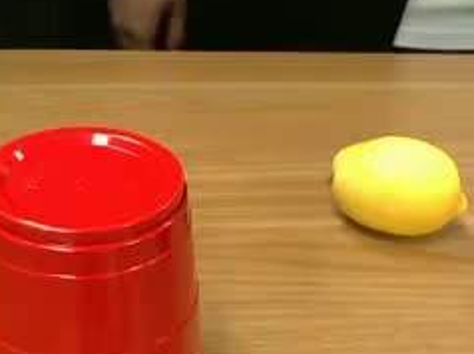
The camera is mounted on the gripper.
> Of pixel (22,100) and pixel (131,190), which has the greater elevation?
pixel (131,190)
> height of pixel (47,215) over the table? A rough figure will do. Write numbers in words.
eleven centimetres
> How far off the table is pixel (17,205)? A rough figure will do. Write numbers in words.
eleven centimetres
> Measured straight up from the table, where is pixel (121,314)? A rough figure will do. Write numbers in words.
nine centimetres
